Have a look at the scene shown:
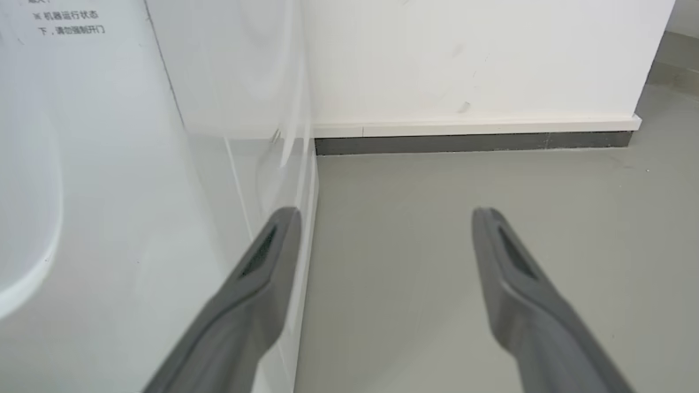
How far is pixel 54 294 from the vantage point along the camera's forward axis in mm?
327

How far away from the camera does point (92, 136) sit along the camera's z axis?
0.786ft

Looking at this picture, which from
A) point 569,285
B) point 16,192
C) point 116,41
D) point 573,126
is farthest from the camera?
point 573,126

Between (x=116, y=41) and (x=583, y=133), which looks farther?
(x=583, y=133)

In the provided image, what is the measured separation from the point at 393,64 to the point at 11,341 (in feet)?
2.327

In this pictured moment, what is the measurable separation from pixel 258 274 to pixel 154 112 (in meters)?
0.171

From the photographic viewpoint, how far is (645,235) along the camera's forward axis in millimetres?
732

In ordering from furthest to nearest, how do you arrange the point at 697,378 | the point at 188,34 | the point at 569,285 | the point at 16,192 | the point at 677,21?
the point at 677,21
the point at 569,285
the point at 697,378
the point at 16,192
the point at 188,34

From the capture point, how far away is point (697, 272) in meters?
0.664

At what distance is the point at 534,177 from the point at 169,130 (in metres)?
0.799

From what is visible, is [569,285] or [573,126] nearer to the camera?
[569,285]

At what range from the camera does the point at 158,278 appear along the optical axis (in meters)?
0.315

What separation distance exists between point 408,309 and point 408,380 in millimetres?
112

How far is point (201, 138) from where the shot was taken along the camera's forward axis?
26.3cm

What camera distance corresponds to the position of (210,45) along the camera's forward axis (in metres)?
0.282

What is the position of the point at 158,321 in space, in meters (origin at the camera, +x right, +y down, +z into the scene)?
(-0.148, 0.097, 0.349)

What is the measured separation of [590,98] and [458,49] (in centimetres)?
30.2

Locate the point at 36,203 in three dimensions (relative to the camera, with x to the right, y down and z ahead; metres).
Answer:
(-0.206, 0.005, 0.298)

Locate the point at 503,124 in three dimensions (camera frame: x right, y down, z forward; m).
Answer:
(0.321, -0.153, 0.897)

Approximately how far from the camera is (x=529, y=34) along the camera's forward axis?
0.790 meters

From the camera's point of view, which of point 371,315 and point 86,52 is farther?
point 371,315

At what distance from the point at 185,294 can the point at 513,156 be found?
795mm

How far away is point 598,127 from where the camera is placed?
0.889 m
